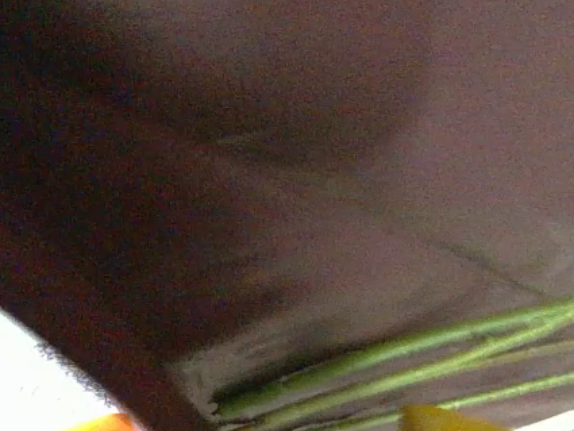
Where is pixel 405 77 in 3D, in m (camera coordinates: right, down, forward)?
(0.022, -0.026, 0.102)

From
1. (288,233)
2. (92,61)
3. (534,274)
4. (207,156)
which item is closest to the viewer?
(92,61)

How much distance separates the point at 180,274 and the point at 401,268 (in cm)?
7.2

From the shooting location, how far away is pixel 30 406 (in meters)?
0.16

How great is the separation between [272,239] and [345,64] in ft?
0.16

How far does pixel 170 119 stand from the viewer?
0.300 feet

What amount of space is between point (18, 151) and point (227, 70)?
0.04 metres

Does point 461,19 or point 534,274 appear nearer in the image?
point 461,19

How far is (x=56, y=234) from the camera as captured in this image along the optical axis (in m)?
0.10

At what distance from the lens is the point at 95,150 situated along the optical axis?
9.1cm

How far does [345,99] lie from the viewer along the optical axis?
0.10 meters

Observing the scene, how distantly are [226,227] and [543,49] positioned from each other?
0.247ft

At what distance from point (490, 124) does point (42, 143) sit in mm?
95

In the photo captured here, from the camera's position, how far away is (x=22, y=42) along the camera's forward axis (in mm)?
72

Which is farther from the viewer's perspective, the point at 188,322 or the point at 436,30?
the point at 188,322

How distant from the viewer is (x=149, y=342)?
0.15 m

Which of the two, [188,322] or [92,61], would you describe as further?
[188,322]

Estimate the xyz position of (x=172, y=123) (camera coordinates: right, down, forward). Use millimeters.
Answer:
(-20, -16, 92)

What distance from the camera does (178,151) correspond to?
9.8cm

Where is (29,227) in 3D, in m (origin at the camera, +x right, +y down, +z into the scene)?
(-0.051, 0.002, 0.100)

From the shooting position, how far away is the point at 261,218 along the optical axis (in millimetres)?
122

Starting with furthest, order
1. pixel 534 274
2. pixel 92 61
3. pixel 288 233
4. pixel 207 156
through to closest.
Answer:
pixel 534 274 → pixel 288 233 → pixel 207 156 → pixel 92 61

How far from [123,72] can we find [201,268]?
60 millimetres
